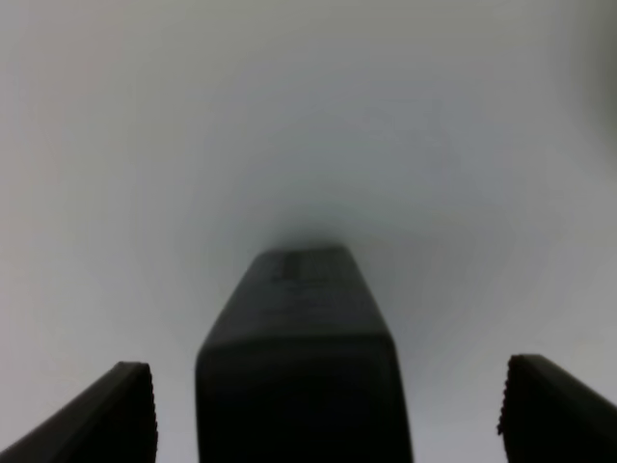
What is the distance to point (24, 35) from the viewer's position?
17.5 centimetres

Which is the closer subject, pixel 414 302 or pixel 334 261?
pixel 334 261

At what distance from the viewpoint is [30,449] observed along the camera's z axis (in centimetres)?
8.6

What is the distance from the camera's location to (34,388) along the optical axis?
0.189 m

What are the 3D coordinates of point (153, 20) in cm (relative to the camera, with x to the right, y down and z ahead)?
(-4.7, -6.4, 17.5)

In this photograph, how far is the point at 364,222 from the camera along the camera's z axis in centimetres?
18.5

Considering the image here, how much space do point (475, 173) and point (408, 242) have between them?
3.0 cm

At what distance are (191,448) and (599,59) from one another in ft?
0.581

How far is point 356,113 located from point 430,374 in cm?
8.7

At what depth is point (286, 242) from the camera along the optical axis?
18.5cm

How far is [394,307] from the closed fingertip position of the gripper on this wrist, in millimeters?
69

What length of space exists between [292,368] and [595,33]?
0.491ft

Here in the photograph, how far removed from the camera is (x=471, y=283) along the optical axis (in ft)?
0.617

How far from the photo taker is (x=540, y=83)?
0.591 feet

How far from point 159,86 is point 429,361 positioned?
0.398ft

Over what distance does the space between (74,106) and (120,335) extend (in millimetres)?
72

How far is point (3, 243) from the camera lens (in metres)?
0.183

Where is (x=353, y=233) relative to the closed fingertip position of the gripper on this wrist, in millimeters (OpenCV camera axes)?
(9, -30, 62)

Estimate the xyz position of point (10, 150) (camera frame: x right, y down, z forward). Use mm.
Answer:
(-92, -25, 180)

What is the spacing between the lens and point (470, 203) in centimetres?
18.5

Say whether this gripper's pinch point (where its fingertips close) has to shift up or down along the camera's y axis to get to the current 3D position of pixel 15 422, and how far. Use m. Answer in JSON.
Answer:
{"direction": "down", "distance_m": 0.030}

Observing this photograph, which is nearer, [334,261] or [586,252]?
[334,261]

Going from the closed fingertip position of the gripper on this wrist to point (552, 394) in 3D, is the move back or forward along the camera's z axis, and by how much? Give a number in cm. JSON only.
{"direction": "back", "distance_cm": 2.2}

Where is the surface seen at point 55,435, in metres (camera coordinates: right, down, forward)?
(-0.039, 0.031, 0.090)

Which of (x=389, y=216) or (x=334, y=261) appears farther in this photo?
(x=389, y=216)
